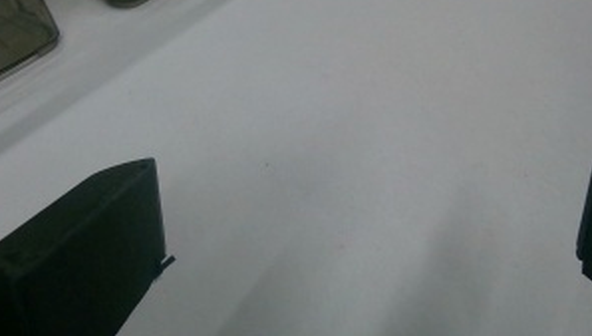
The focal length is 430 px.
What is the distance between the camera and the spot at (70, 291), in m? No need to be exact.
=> 0.07
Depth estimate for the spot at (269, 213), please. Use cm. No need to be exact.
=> 15
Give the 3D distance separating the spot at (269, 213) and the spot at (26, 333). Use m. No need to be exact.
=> 0.09
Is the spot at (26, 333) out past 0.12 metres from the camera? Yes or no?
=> No.
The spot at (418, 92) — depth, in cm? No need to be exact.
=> 18
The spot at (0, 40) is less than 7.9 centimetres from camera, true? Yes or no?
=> No.
